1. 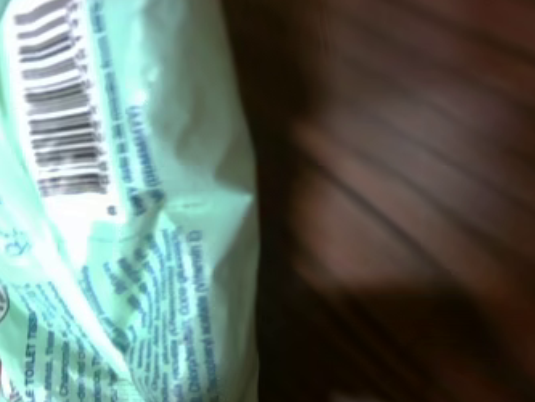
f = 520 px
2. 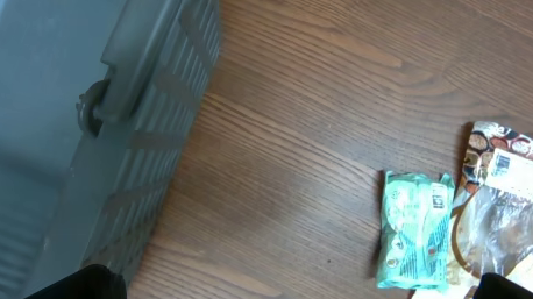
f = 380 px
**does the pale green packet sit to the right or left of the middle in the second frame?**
Right

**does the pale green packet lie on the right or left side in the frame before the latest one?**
Left

